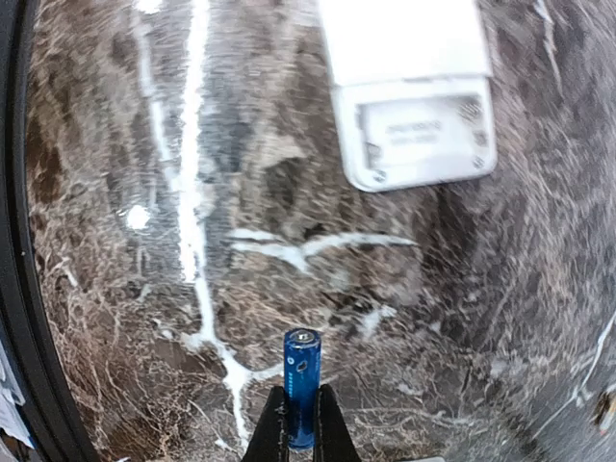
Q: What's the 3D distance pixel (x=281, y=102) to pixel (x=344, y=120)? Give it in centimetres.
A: approximately 2.5 centimeters
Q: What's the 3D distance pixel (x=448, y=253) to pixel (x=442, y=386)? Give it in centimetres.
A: approximately 7.3 centimeters
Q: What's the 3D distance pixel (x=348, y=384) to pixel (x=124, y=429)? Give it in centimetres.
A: approximately 14.5 centimeters
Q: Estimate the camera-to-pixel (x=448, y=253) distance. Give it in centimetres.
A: approximately 12.4 centimeters
